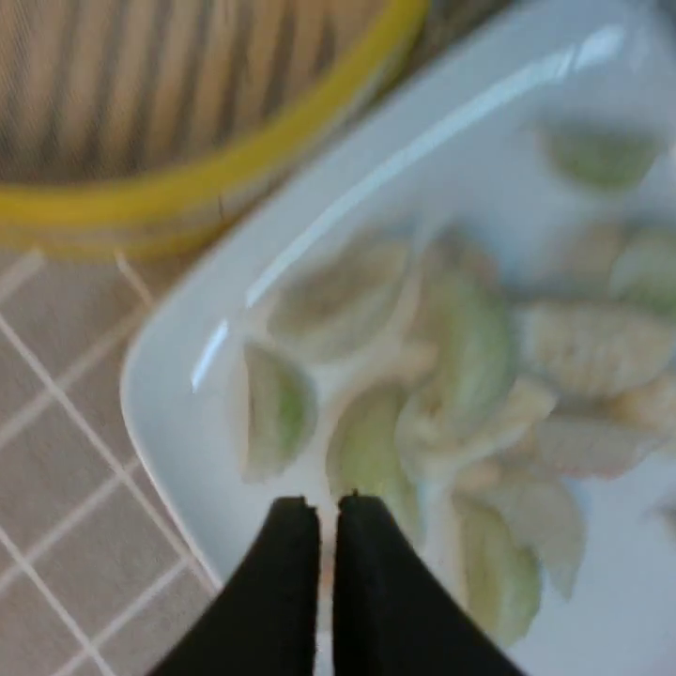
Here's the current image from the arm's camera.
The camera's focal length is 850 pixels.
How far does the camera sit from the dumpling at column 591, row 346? 300 millimetres
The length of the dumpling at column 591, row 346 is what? 52 millimetres
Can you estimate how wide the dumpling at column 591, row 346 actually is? 36 millimetres
